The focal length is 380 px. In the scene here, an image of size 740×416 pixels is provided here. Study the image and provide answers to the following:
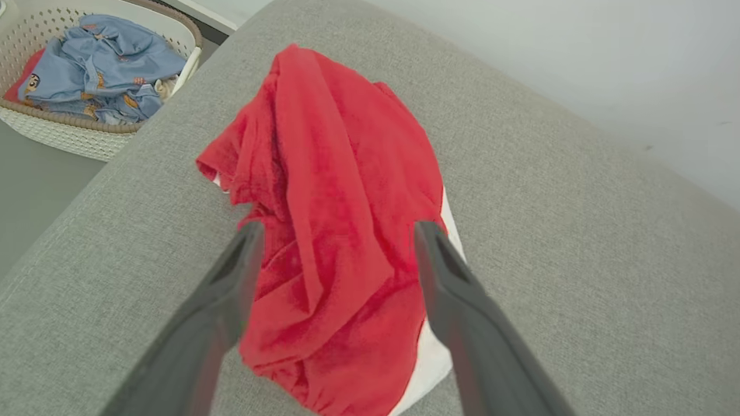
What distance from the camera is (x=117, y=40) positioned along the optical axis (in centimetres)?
52.0

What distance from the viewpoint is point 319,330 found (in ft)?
0.597

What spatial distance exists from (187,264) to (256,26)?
0.233 metres

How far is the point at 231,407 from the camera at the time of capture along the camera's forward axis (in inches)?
7.98

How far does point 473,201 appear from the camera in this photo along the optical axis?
0.288 m

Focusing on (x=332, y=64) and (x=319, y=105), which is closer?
(x=319, y=105)

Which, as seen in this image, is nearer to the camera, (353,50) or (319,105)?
(319,105)

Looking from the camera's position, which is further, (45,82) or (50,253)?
(45,82)

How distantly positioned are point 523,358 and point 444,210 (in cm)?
20.3

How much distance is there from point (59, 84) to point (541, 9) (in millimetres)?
634

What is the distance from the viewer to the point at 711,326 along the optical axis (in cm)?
30.6

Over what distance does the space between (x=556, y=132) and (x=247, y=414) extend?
1.082 ft

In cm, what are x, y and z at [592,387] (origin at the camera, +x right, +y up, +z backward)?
(14.2, -11.5, -25.6)

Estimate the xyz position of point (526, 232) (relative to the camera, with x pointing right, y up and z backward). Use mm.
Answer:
(113, -18, -290)

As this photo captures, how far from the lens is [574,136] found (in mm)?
360

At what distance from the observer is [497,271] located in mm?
270

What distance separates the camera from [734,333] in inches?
12.24

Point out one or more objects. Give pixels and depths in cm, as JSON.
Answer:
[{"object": "garment", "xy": [336, 233], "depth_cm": 19.5}, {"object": "white perforated basket", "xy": [68, 138], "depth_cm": 45.9}]
